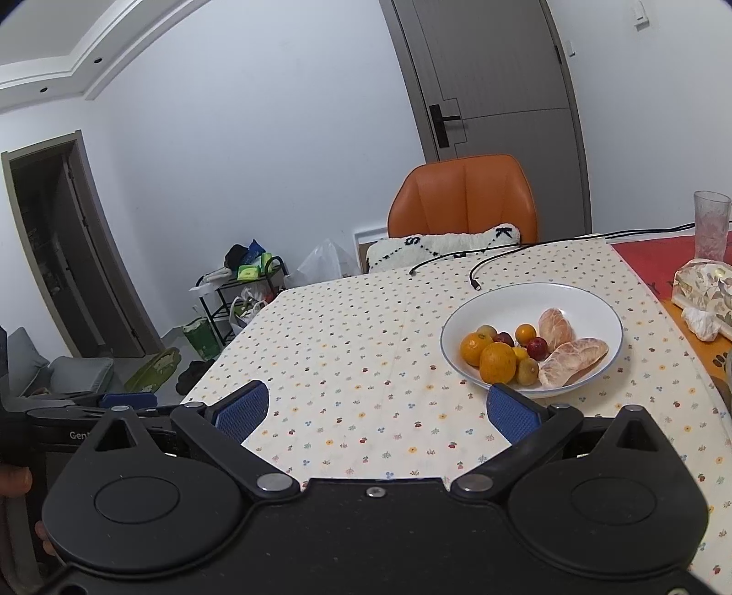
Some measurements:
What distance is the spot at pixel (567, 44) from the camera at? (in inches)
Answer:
It's 43.9 inches away.
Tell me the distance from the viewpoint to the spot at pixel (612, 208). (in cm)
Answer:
It's 127.9 centimetres away.
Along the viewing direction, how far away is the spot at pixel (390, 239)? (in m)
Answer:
Maybe 1.028 metres.
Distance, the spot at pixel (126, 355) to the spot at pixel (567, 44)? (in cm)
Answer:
398.4 centimetres or so.
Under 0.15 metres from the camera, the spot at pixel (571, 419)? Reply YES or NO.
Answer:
YES
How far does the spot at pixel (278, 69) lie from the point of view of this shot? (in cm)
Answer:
Around 153.9 centimetres.
